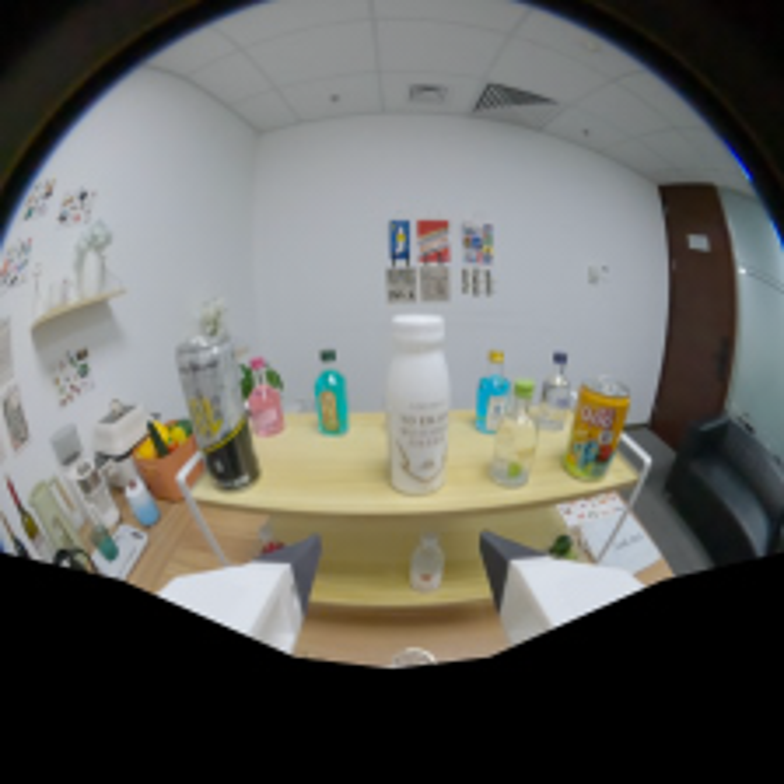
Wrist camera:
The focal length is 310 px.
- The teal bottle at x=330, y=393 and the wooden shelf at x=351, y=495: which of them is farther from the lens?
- The teal bottle
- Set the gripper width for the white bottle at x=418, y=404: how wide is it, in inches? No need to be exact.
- 2 inches
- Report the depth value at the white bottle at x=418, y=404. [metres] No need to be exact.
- 0.23 metres
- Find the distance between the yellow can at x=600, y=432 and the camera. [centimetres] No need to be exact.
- 23 centimetres
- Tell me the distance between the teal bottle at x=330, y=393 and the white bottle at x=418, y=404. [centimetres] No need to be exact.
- 15 centimetres
